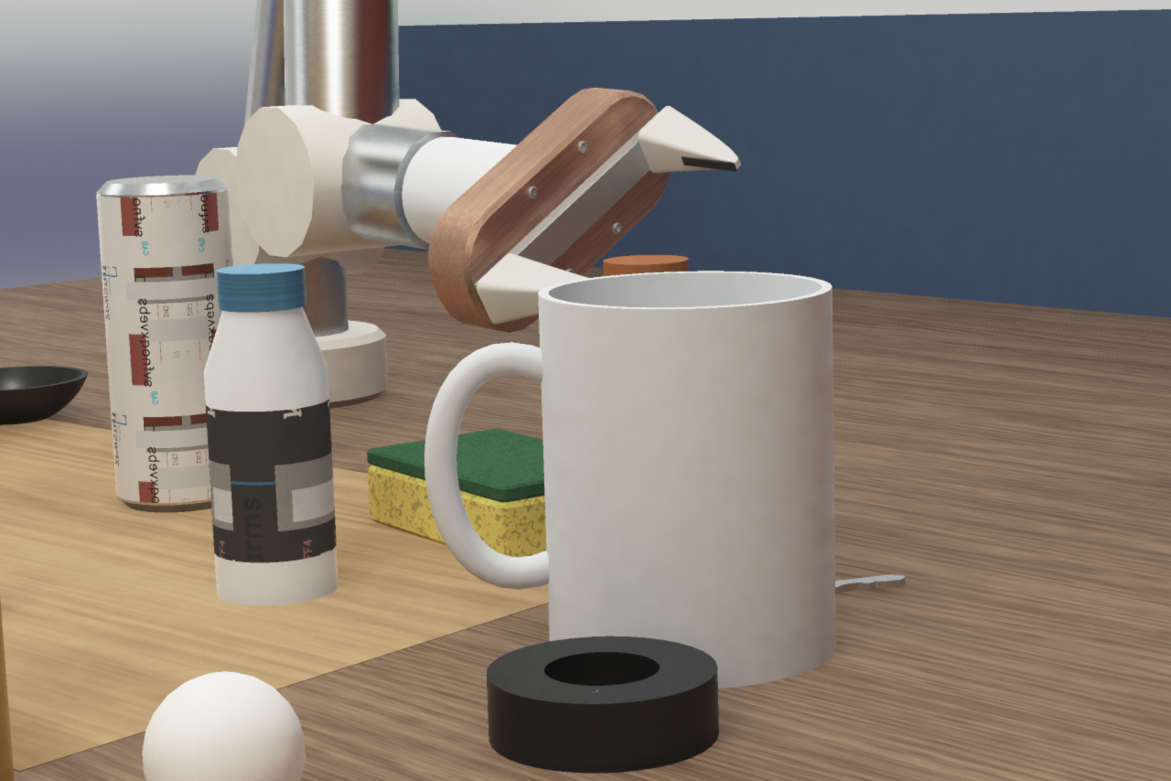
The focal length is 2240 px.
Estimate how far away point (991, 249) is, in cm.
146.2
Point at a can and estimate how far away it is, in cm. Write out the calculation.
Pixel: (161, 331)
Endpoints: (161, 175), (182, 511)
Span in the image = sqrt((182 - 161)^2 + (511 - 175)^2) = 337 px
Physical span ≈ 13.6 cm
Depth = focal length * physical span / span in the image = 2240 * 13.6 / 337 = 90.4 cm
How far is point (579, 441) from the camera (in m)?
0.663
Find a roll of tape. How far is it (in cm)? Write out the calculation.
Pixel: (603, 717)
Endpoints: (488, 707), (717, 702)
Span in the image = sqrt((717 - 488)^2 + (707 - 702)^2) = 229 px
Physical span ≈ 6.2 cm
Depth = focal length * physical span / span in the image = 2240 * 6.2 / 229 = 60.6 cm
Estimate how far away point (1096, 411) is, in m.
1.078
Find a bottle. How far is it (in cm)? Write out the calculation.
Pixel: (269, 442)
Endpoints: (260, 265), (278, 603)
Span in the image = sqrt((278 - 260)^2 + (603 - 265)^2) = 338 px
Physical span ≈ 11.6 cm
Depth = focal length * physical span / span in the image = 2240 * 11.6 / 338 = 76.9 cm
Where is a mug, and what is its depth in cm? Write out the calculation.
Pixel: (672, 465)
Endpoints: (426, 482), (833, 478)
Span in the image = sqrt((833 - 426)^2 + (482 - 478)^2) = 407 px
Physical span ≈ 12.4 cm
Depth = focal length * physical span / span in the image = 2240 * 12.4 / 407 = 68.2 cm
